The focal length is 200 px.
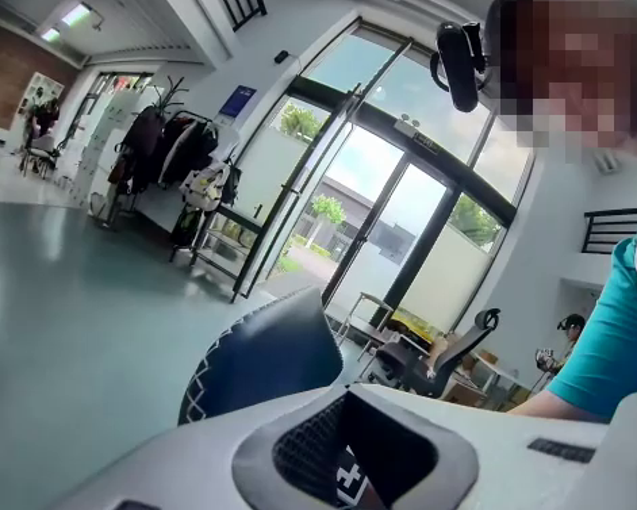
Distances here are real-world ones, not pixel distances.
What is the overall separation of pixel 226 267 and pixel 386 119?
8.652 ft

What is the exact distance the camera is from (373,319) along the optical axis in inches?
94.77

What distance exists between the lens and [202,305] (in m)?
1.61

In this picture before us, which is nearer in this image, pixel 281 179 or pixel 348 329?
pixel 348 329

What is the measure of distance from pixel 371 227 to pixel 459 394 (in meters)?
2.00

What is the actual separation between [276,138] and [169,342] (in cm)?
252.6

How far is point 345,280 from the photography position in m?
2.46

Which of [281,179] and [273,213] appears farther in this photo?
[281,179]

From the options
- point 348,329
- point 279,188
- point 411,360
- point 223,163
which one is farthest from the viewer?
point 279,188

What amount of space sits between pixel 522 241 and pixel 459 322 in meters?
1.40

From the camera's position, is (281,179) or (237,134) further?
(281,179)

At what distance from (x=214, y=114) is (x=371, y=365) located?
3.50 metres

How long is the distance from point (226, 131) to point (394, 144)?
1.99 metres

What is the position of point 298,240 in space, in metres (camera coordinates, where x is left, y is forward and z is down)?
(0.253, 2.573, -0.188)

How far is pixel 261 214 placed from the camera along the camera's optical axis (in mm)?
2497

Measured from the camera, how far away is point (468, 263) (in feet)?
7.50

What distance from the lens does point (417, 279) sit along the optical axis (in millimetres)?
2366

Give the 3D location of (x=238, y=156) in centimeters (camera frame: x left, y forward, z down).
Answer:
(102.9, 250.7, -127.7)

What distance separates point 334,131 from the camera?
1.89 metres

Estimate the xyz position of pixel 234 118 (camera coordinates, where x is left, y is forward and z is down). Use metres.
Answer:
(1.028, 2.241, -1.664)

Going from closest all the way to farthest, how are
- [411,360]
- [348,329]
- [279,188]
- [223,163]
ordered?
[411,360] → [348,329] → [223,163] → [279,188]

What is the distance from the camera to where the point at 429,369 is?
1.33 meters

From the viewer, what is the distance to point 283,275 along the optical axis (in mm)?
2597
